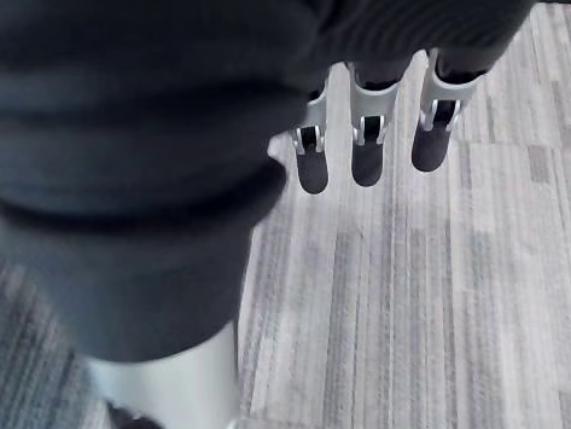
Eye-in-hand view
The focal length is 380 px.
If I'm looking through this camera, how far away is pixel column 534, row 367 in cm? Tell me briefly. Approximately 46.0 cm.
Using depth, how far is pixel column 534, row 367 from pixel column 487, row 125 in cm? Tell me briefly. Around 37.2 cm, point to point.
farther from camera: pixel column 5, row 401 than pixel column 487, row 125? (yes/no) no
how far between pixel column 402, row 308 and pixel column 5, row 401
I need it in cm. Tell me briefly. roughly 52.2 cm
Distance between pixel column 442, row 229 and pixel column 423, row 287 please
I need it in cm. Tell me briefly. Around 9.5 cm.
